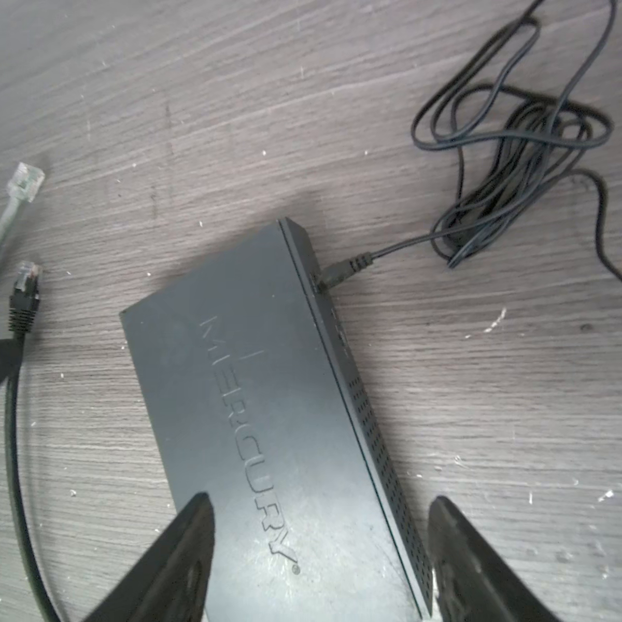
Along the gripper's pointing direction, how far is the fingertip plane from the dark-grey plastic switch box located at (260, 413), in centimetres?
5.8 cm
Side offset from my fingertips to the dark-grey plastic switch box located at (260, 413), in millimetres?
left: 25 mm
